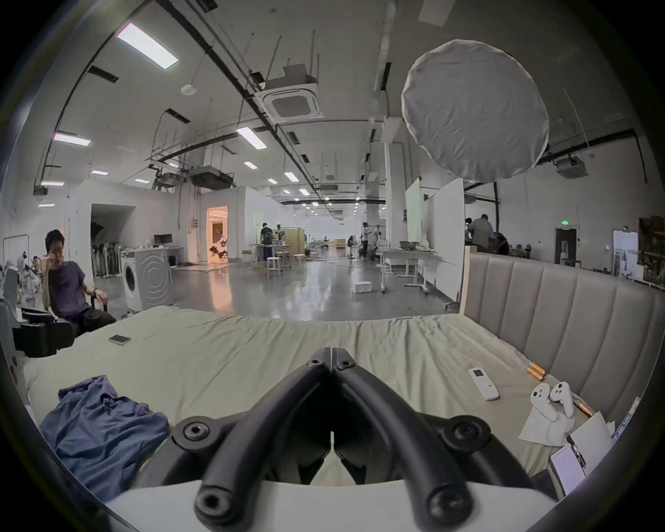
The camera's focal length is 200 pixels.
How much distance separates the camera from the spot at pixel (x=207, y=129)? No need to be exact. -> Roughly 4.52 metres.
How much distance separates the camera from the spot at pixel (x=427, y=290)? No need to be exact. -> Roughly 3.14 metres.
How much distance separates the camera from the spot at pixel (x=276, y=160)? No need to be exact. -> Roughly 6.65 metres.
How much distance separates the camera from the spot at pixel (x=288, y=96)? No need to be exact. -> Roughly 2.33 metres.
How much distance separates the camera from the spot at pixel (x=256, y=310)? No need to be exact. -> Roughly 2.48 metres.
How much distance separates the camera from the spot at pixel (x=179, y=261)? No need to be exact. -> Roughly 5.92 metres.
